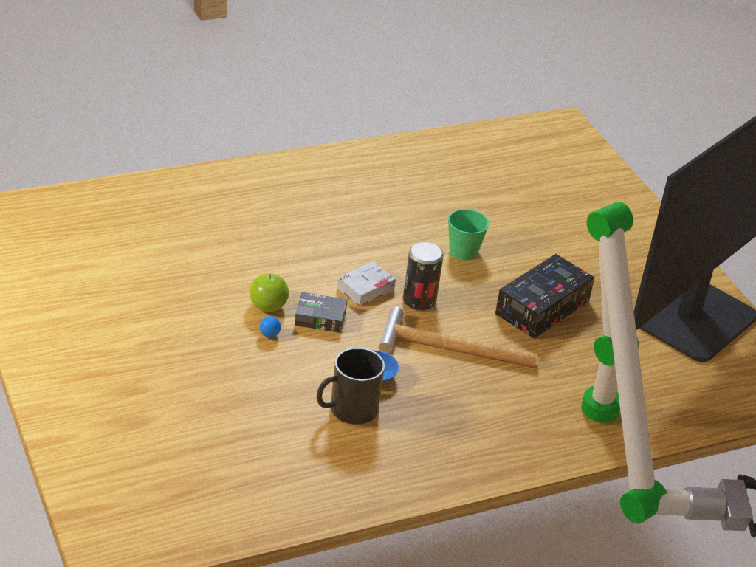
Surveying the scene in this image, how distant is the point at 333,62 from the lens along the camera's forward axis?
5511mm

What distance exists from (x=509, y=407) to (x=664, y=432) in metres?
0.28

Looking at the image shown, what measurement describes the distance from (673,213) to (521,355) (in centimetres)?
41.0

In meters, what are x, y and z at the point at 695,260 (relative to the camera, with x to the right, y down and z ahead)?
(0.589, -0.043, 2.987)

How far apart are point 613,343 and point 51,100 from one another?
9.647 ft

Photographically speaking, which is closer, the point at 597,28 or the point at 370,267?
the point at 370,267

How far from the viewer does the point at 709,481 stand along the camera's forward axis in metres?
4.08

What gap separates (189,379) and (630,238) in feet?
3.35

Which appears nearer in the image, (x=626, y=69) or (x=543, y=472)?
(x=543, y=472)

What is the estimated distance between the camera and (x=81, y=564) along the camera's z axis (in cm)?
253.1

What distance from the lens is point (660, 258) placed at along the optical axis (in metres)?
2.84

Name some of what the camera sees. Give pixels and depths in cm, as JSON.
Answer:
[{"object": "box", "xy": [320, 312], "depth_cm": 302.9}, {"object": "can", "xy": [422, 276], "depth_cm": 305.1}]

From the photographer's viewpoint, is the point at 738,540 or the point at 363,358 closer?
the point at 363,358

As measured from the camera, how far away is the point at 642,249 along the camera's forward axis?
3336 mm

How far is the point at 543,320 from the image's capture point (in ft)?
10.05

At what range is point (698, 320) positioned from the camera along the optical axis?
124.08 inches

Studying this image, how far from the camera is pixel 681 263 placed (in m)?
2.94

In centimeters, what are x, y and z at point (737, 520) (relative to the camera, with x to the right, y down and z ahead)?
(58.5, 38.6, 261.8)
